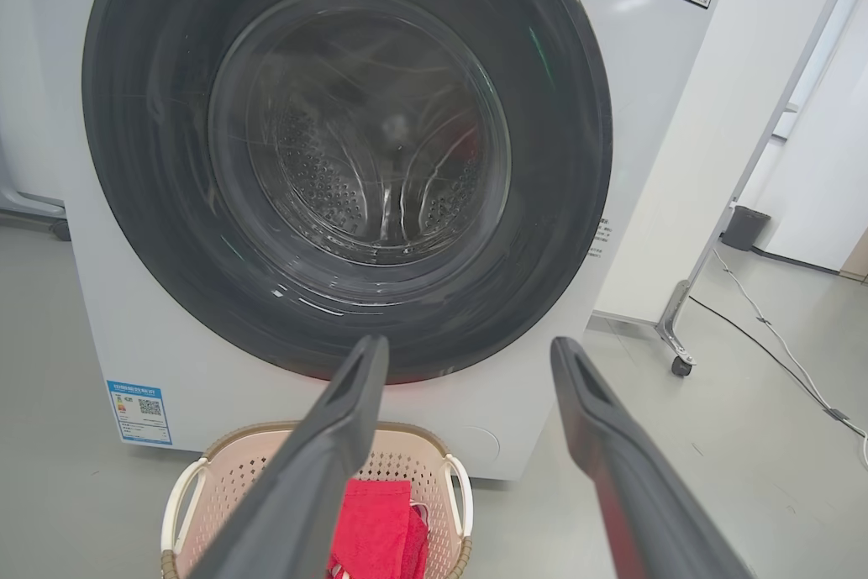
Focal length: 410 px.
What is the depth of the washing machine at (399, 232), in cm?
43.7
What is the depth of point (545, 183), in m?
0.398
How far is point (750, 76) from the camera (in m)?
0.894
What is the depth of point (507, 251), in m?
0.428
